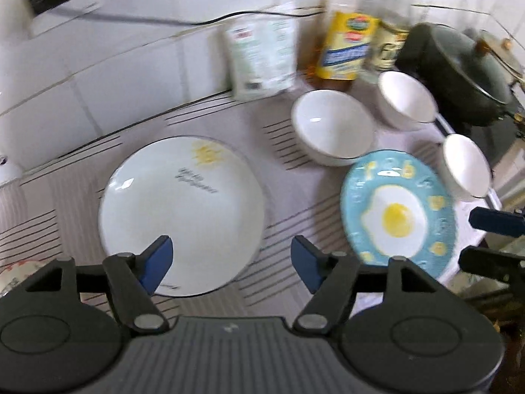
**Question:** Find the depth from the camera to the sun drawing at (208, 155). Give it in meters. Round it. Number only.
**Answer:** 0.37

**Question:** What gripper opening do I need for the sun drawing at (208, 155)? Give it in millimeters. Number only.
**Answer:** 38

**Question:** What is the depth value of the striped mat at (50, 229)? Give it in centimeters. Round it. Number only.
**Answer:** 36

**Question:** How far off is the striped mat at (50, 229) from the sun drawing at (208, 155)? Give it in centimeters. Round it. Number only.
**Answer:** 26

